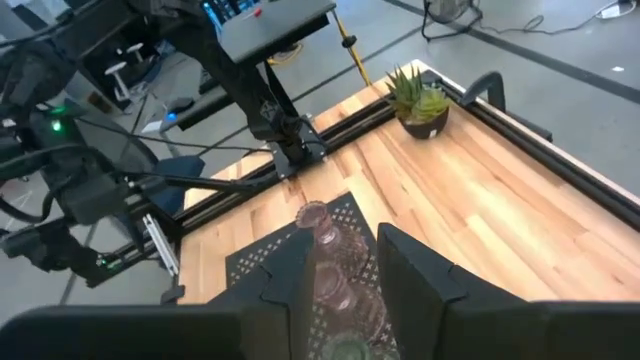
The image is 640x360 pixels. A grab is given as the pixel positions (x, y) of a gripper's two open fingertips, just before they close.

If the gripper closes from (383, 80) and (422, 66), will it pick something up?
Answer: No

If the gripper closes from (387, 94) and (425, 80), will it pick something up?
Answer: Yes

